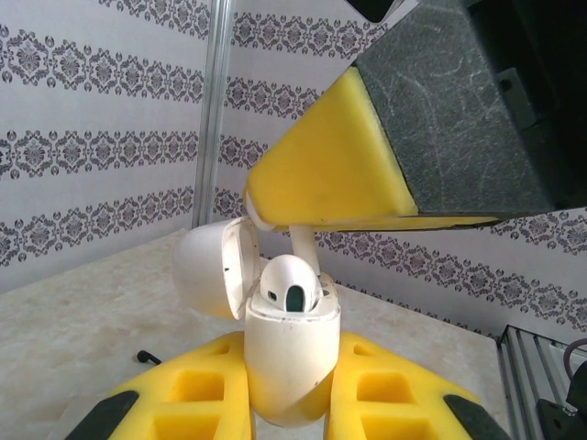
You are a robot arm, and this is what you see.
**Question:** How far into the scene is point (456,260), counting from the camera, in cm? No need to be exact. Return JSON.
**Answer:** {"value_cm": 71}

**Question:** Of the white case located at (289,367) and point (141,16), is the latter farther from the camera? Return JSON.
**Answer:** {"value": true}

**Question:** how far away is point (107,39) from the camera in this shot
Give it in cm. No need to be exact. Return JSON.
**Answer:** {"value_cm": 60}

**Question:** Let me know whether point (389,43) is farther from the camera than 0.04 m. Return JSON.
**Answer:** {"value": true}

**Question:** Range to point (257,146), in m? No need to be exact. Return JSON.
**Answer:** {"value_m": 0.85}

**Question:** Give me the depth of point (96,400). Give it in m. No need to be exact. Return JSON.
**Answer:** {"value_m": 0.39}

